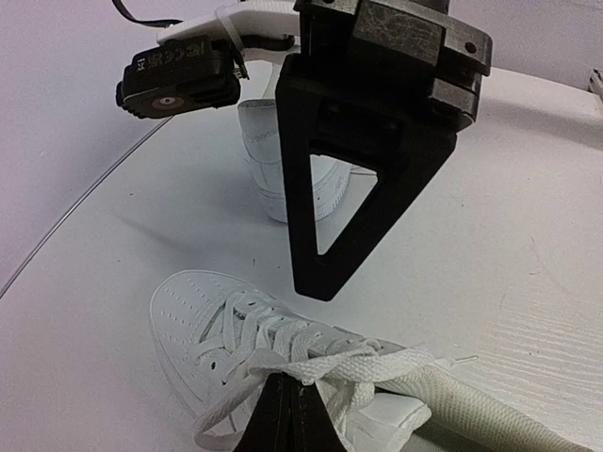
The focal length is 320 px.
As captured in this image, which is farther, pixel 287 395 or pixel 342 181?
pixel 342 181

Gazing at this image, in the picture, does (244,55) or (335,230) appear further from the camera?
(335,230)

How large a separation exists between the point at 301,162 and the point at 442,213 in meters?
0.205

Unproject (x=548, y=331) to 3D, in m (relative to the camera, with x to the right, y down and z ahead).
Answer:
(0.186, 0.081, 0.172)

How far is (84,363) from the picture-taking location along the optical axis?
23.6 centimetres

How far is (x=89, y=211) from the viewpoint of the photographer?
0.396 metres

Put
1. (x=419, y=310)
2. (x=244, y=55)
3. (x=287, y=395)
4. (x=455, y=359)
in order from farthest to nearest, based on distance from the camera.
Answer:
1. (x=419, y=310)
2. (x=455, y=359)
3. (x=244, y=55)
4. (x=287, y=395)

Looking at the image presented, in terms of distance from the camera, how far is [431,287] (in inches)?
8.78

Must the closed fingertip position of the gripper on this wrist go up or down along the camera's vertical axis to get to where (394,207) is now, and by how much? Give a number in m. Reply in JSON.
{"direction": "up", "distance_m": 0.056}

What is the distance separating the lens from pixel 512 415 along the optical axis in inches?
3.47

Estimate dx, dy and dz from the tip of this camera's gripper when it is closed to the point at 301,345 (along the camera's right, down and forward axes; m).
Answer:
(0.003, -0.003, 0.026)

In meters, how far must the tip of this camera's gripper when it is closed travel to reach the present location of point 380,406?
0.031

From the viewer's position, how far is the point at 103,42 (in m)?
0.413

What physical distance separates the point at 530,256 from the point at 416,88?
0.700ft

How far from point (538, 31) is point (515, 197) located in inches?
14.60

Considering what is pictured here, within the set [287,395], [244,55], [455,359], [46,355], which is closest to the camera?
[287,395]

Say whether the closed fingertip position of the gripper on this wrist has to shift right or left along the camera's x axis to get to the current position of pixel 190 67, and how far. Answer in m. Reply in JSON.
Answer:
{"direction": "left", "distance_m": 0.041}

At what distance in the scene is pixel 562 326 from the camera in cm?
17.0

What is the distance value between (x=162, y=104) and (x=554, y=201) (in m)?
0.335

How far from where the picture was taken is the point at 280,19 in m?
0.108

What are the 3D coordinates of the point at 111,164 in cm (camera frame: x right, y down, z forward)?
(-32.3, -9.9, 50.1)

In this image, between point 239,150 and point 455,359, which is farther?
point 239,150

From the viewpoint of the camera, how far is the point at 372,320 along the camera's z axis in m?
0.218

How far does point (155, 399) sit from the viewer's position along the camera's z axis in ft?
0.674

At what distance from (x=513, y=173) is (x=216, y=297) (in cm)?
30.3

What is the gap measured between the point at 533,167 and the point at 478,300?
7.20 inches

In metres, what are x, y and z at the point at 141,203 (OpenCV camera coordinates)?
(-0.192, -0.021, 0.375)
